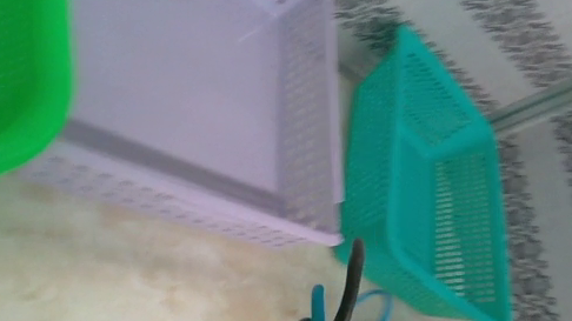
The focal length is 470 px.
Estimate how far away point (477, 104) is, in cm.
80.7
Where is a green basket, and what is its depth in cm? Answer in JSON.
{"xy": [6, 66], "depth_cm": 26.5}
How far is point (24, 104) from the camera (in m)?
0.24
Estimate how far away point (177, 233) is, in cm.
38.6
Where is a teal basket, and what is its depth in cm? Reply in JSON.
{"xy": [421, 202], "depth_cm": 70.3}
